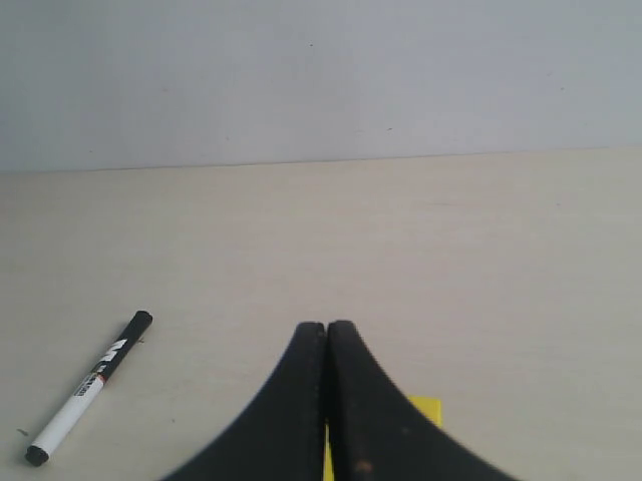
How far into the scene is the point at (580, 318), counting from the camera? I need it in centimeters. 36.4 cm
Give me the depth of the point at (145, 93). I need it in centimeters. 67.4 cm
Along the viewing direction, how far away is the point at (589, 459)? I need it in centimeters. 27.0 cm
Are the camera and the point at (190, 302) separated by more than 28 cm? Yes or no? yes
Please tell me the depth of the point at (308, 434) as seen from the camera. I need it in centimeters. 7.2 cm
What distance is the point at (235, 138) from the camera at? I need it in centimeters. 68.0 cm
